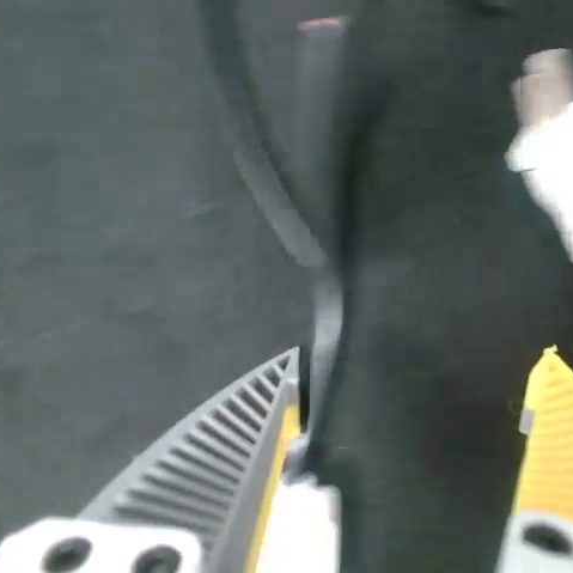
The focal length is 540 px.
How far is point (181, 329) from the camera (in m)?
0.156
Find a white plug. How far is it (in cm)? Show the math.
Pixel: (556, 151)
Edge pixels: (550, 51), (566, 249)
Size in the image = √((566 − 550)² + (249 − 51)²) = 199 px
Real size ≈ 5.0 cm
Depth = focal length × real size ÷ size in the image = 540 × 5.0 ÷ 199 = 13.6 cm
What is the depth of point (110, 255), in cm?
14.7
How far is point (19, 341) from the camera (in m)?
0.157
